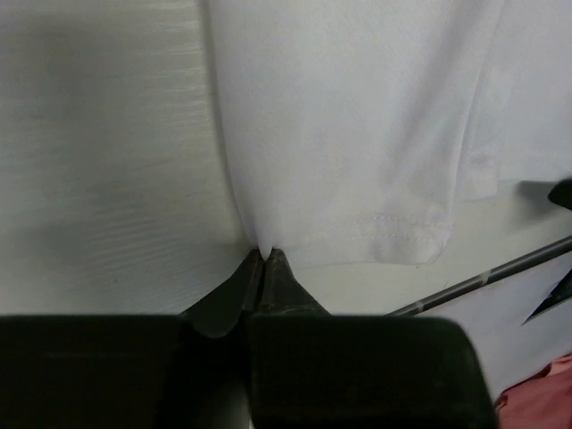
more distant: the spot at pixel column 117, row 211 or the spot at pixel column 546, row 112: spot at pixel column 546, row 112
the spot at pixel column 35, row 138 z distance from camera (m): 0.090
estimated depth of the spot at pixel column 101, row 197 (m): 0.106
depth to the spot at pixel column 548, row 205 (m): 0.244
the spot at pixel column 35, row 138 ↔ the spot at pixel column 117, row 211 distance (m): 0.030
